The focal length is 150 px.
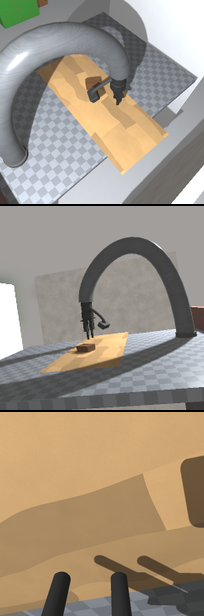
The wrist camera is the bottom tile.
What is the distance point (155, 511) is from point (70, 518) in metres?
0.060

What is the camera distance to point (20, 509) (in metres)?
0.107

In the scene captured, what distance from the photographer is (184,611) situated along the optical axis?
0.194 meters

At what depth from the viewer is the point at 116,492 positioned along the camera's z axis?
96 mm

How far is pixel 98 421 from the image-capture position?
0.074 meters

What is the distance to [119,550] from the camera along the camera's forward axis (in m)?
0.129

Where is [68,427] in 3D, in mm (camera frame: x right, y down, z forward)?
(-17, -43, 76)

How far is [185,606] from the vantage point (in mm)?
186

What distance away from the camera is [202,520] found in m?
0.106

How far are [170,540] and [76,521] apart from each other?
3.01 inches

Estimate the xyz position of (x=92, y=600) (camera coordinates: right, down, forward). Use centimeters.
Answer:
(-1.1, 10.6, 18.5)

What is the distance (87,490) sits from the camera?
0.315ft

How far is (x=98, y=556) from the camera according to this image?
0.134 meters

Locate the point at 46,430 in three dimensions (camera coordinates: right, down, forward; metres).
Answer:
(-0.028, -0.042, 0.077)
